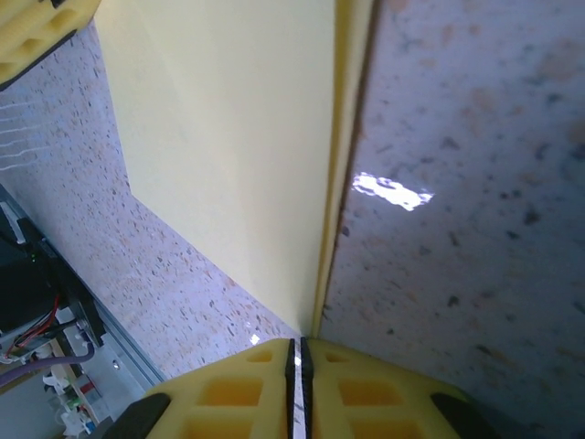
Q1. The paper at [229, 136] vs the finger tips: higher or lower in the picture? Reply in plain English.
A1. The paper at [229, 136] is higher in the picture.

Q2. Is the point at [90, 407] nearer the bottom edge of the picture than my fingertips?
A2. Yes.

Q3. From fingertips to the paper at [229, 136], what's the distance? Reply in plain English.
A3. Right now, the paper at [229, 136] is 5.8 cm from the gripper tips.

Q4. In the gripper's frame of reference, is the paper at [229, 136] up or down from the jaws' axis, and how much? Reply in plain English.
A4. The gripper's vertical error to the paper at [229, 136], expressed in its own frame, is 5.4 cm up.

